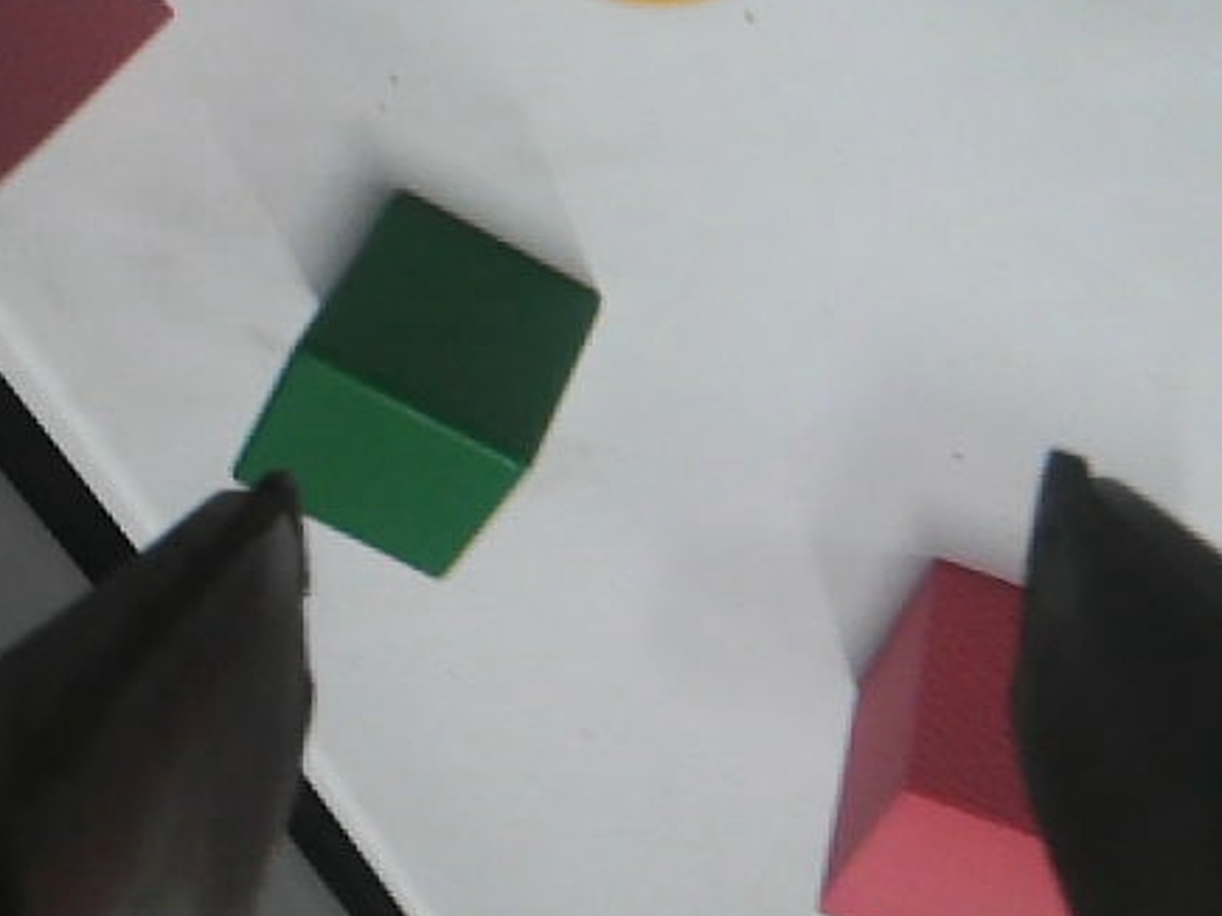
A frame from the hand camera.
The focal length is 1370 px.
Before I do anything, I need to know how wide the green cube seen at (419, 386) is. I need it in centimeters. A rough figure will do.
Approx. 5 centimeters.
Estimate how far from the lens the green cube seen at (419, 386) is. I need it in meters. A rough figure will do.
Approx. 0.24 meters.
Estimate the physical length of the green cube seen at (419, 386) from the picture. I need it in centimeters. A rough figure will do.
Approx. 6 centimeters.
